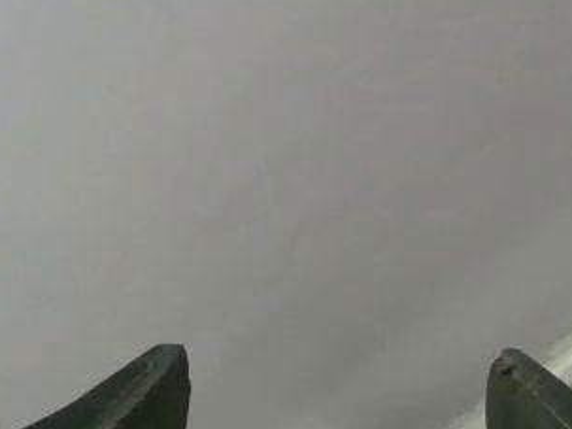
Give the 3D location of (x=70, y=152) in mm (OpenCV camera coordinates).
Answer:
(-152, -44, 598)

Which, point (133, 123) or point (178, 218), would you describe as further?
point (178, 218)

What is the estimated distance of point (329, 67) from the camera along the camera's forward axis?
0.588 m

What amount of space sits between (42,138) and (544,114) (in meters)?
0.373

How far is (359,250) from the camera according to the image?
0.671 meters

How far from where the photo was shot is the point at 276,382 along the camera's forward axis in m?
0.735

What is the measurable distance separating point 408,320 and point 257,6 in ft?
1.010

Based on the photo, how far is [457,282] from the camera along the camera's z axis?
701 millimetres

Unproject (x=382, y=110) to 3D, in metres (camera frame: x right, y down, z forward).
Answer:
(0.073, -0.077, 0.609)

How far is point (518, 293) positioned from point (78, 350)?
0.383 m

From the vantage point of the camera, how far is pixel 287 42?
57.6 cm

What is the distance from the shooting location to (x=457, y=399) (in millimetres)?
765

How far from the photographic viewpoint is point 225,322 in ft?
2.270

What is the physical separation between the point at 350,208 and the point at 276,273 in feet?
0.268

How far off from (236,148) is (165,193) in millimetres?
65

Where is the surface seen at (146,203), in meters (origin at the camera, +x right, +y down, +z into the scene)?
(-0.104, -0.008, 0.627)

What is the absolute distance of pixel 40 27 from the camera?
552 mm

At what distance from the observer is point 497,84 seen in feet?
1.997

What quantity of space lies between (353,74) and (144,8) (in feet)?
0.496
